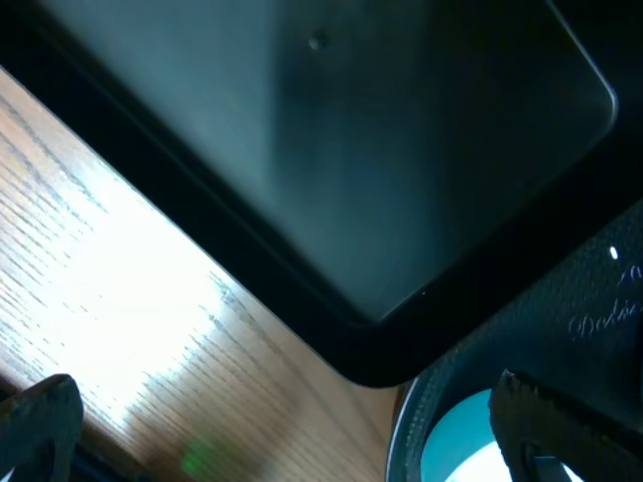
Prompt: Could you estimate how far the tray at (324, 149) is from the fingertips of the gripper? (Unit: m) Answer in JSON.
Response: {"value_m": 0.135}

